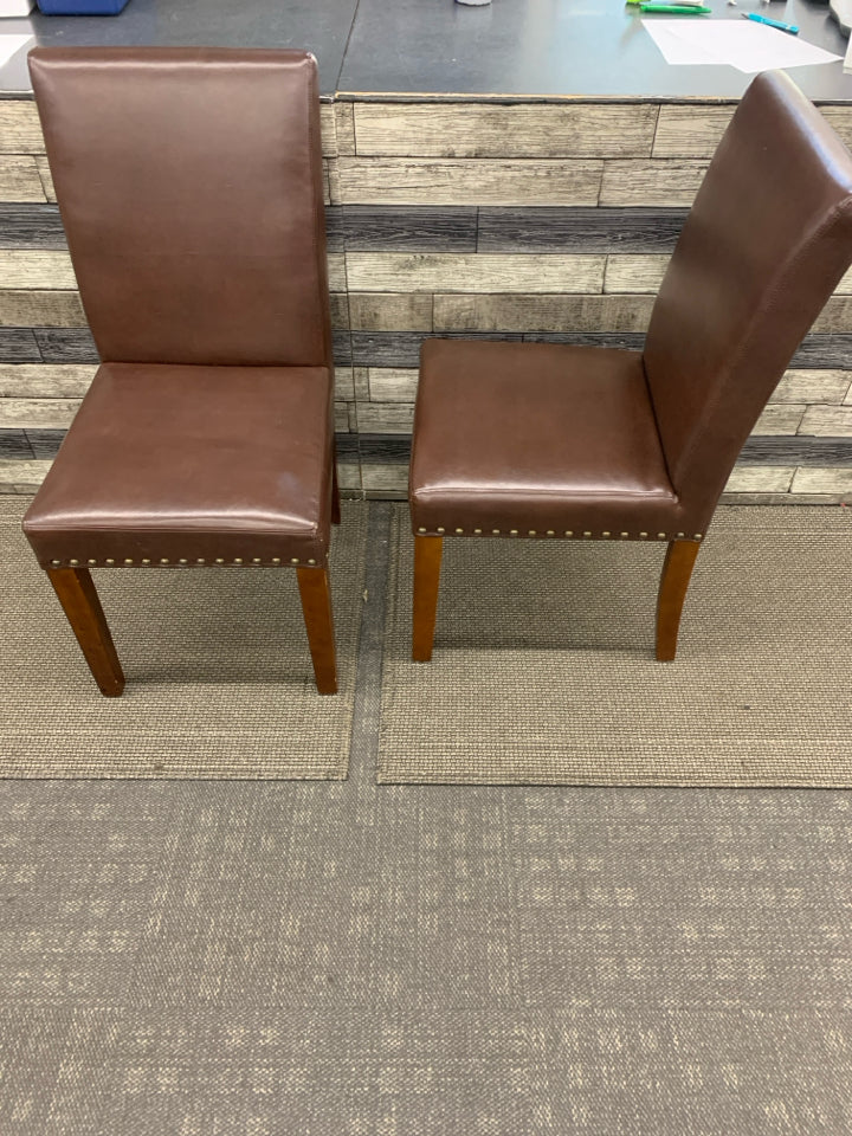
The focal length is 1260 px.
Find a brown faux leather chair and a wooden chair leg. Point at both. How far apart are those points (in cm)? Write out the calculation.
Brown faux leather chair: at (189, 328), depth ~ 205.6 cm
Wooden chair leg: at (89, 626), depth ~ 206.3 cm
Gap in the image plane ~ 51.5 cm
Depth gap = 206.3 - 205.6 = 0.7 cm
Straight-line distance = sqrt(gap in the image plane**2 + depth gap**2) = sqrt(51.5**2 + 0.7**2) = 51.5 cm
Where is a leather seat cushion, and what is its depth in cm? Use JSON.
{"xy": [192, 468], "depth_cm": 193.2}
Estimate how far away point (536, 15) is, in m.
2.237
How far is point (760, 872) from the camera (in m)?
1.963
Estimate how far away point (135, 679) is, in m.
2.216
